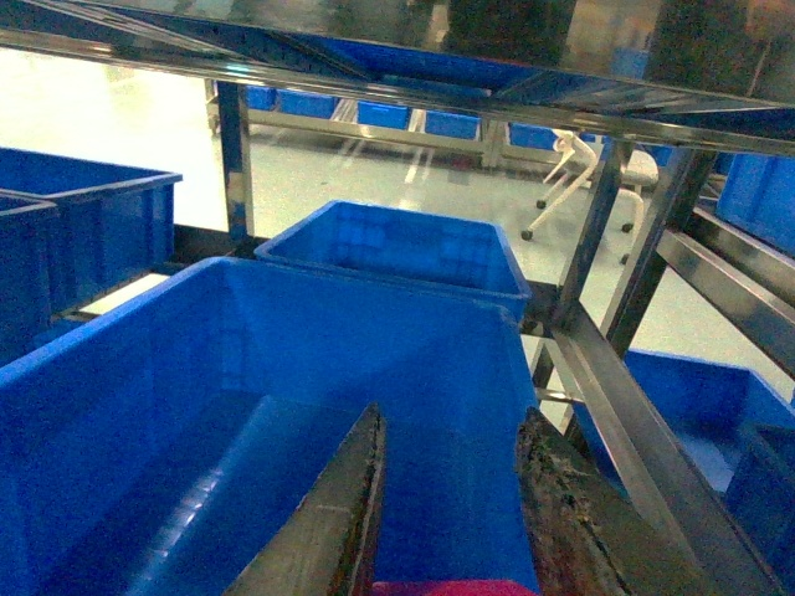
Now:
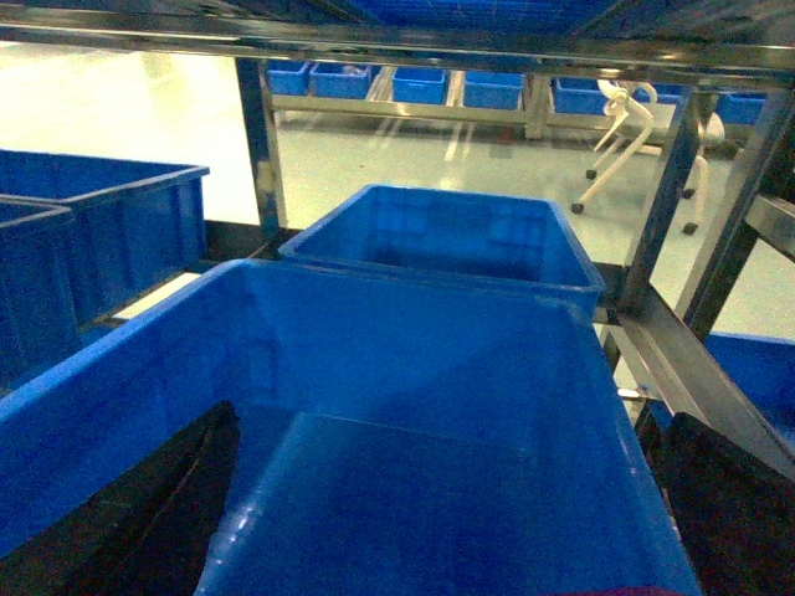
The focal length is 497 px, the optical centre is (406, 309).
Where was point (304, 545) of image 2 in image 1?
[269, 501]
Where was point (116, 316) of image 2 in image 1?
[83, 309]
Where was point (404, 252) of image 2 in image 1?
[363, 264]
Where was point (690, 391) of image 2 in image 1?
[606, 395]
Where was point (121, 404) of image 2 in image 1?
[120, 368]
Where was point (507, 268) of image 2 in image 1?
[455, 283]
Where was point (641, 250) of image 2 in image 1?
[573, 272]
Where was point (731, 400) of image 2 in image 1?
[635, 398]
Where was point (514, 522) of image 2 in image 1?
[448, 487]
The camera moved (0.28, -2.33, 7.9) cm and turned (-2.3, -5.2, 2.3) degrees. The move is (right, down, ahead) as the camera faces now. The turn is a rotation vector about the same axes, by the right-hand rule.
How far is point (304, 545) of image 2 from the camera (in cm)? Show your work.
Match in image 1: (269, 501)
Lens distortion: small
Corrected for the turn = (269, 501) rotated by (2.3, 5.2, -2.3) degrees = (325, 479)
Disparity in y = 479 - 545 = -66 px
Pixels from centre = 479 - 309 = 170 px
Depth = (focal length * move down - pixels from centre * move ahead) / disparity = (497 * (-2.33) - 170 * 7.9) / (-66) = (-1158.01 - 1343) / (-66) = -2501.01 / (-66) = 37.9 cm
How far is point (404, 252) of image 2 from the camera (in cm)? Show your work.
Match in image 1: (363, 264)
Lens distortion: small
Corrected for the turn = (363, 264) rotated by (2.3, 5.2, -2.3) degrees = (406, 245)
Disparity in y = 245 - 252 = -7 px, too small to triangulate
Depth ≈ 89.1 cm
